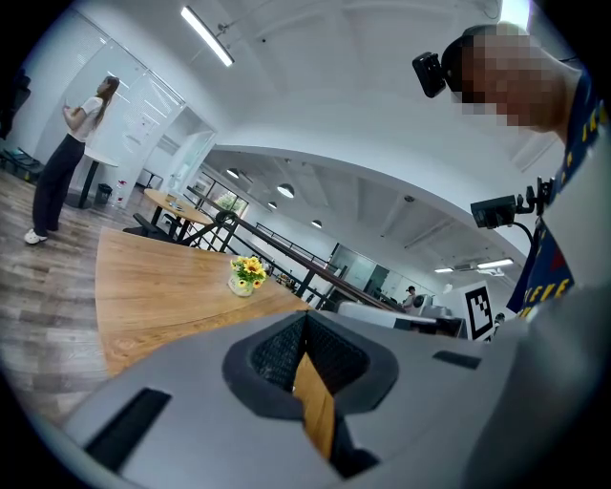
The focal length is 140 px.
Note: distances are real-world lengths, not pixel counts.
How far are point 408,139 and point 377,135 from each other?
1.207 ft

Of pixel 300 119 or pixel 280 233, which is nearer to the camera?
pixel 300 119

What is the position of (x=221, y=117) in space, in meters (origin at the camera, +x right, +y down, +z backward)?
(-1.845, -2.699, -2.295)

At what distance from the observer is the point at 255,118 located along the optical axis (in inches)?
91.70

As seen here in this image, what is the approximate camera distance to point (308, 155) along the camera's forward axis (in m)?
1.661

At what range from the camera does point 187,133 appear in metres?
2.343

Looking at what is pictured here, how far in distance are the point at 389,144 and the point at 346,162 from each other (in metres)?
0.562

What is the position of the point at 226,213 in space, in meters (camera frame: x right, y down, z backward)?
(-0.699, -0.247, -1.174)

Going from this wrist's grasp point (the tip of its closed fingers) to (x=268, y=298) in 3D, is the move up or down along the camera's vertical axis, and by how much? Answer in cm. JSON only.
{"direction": "down", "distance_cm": 25.8}

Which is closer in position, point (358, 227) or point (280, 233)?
point (358, 227)

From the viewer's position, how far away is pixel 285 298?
873mm

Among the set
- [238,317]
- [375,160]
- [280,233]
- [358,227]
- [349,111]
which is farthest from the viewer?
[280,233]

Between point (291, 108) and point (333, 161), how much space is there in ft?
5.265

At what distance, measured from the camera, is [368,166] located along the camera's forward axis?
4.381ft

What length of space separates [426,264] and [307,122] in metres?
6.495

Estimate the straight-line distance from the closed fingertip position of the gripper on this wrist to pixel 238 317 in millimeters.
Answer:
488

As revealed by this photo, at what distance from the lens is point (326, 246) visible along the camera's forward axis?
230.81 inches

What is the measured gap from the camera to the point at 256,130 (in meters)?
2.178

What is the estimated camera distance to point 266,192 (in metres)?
5.704

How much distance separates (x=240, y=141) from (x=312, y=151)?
5.361 ft

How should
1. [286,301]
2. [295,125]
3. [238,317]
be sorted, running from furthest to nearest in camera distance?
1. [295,125]
2. [286,301]
3. [238,317]

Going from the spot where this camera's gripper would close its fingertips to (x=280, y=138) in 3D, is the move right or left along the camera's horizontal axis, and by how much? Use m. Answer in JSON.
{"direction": "left", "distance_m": 0.386}

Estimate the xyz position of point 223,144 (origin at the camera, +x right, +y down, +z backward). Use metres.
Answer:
(-1.719, -2.038, -2.460)

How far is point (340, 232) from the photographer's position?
5.957 m

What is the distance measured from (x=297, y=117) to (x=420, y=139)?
1.805 m

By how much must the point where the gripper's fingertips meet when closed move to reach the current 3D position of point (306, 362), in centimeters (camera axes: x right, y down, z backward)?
(-0.3, 36.8, -30.3)

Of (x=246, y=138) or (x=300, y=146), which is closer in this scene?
(x=300, y=146)
